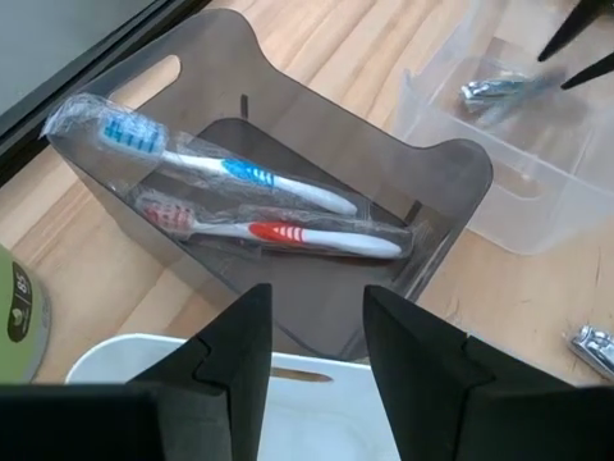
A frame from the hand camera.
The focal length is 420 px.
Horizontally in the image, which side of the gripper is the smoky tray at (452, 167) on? right
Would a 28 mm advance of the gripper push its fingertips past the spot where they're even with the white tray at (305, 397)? no
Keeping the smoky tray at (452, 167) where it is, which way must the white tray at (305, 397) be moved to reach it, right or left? right
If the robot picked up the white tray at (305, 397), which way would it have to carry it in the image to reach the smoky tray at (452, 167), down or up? up
